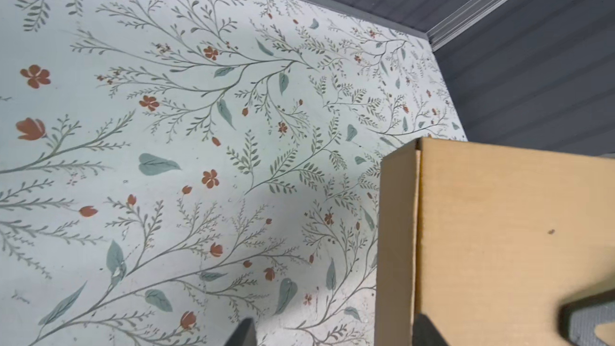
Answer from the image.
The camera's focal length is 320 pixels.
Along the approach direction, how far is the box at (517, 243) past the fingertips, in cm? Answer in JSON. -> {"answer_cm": 5.3}
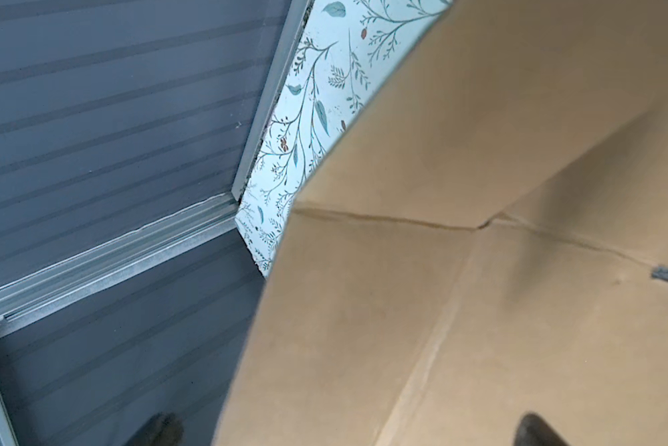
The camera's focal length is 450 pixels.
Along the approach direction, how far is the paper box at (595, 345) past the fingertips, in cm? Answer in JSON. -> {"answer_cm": 4.0}
